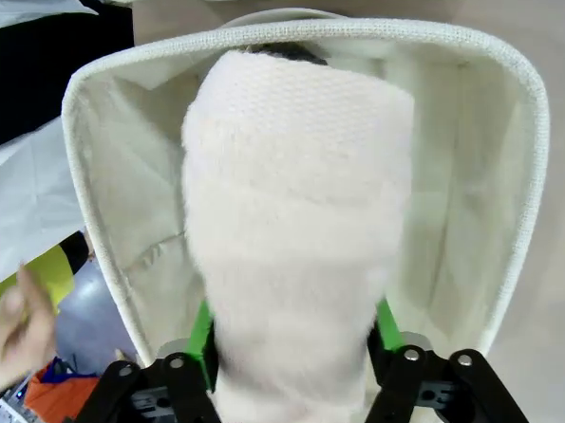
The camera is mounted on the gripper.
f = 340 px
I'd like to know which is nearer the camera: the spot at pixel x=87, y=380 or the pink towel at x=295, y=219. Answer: the pink towel at x=295, y=219
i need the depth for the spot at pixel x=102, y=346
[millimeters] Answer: about 2347 mm
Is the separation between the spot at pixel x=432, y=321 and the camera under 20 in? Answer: yes
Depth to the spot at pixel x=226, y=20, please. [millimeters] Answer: about 234 mm
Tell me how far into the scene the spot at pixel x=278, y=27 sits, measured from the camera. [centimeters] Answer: about 10.9 cm
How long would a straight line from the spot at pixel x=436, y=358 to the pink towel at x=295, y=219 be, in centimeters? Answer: about 6.8 cm
